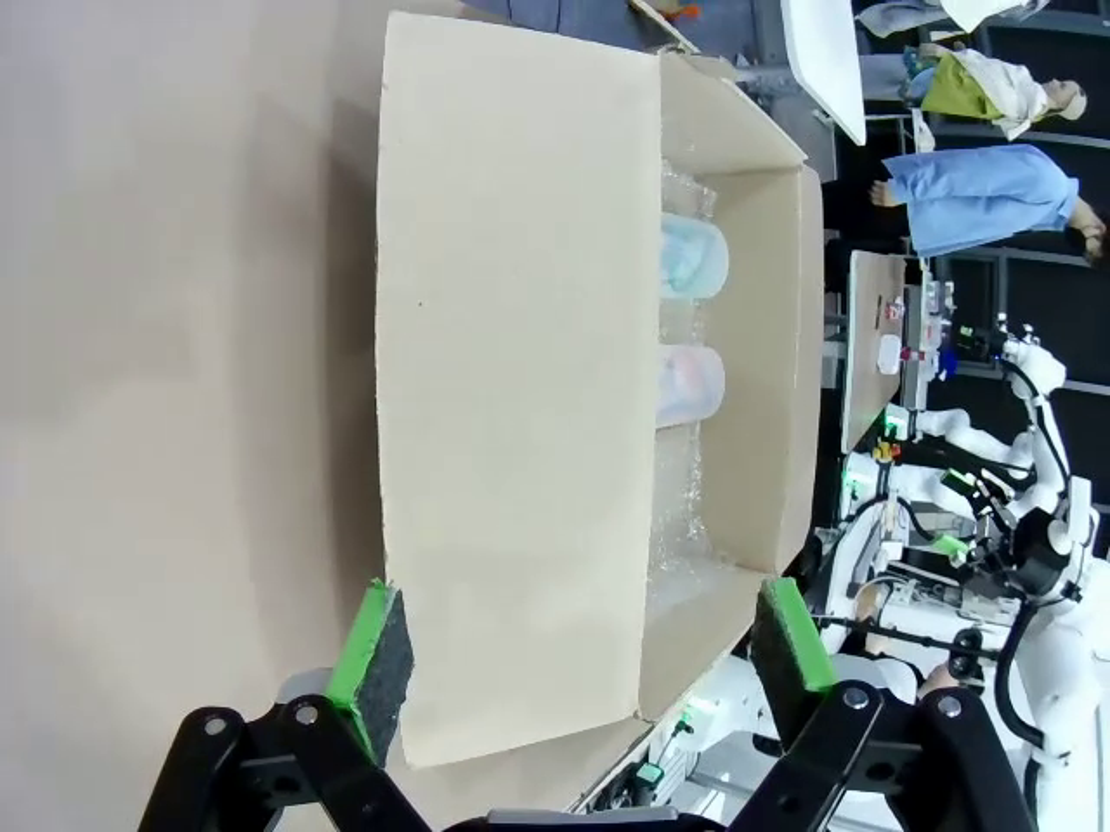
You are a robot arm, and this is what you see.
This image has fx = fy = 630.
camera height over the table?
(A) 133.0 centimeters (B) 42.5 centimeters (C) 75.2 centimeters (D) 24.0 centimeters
D
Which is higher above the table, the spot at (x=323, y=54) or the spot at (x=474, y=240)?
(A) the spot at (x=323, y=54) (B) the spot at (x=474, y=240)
B
